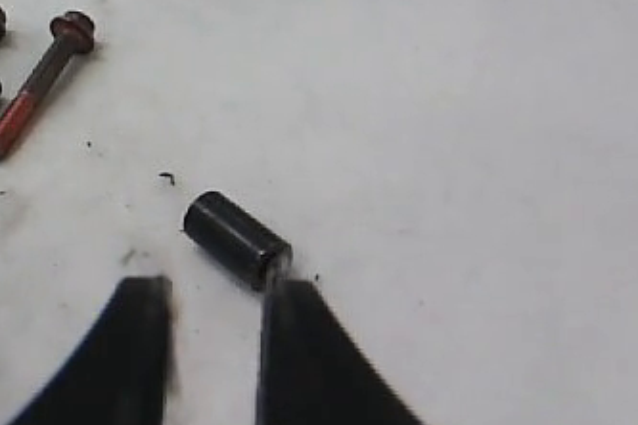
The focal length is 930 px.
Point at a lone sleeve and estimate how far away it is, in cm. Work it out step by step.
Location: (238, 240)
Edges: (191, 203), (281, 277)
Apparent size = √((281 − 191)² + (277 − 203)²) = 117 px
True size ≈ 3.7 cm
Distance = focal length × true size / apparent size = 930 × 3.7 / 117 = 29.4 cm
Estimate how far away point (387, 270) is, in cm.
28.3
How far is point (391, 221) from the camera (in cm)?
29.6
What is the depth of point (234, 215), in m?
0.291
